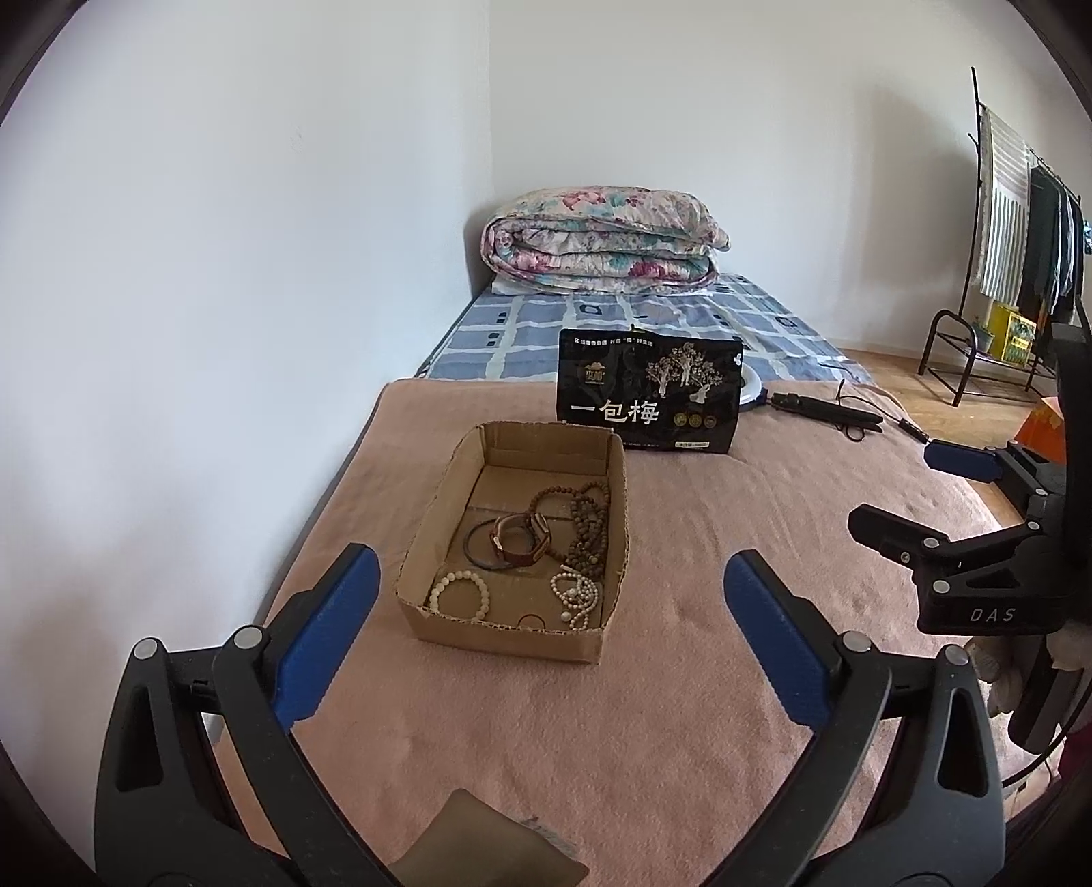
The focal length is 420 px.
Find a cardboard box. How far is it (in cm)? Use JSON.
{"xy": [437, 538], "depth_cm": 38.0}
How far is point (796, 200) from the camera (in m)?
1.378
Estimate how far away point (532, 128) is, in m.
1.327
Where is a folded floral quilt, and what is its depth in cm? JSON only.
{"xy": [601, 239], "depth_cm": 113.5}
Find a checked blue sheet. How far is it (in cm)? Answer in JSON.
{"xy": [614, 320], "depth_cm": 100.2}
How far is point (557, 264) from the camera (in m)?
1.160
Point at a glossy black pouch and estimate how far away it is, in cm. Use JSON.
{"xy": [649, 403], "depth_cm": 52.1}
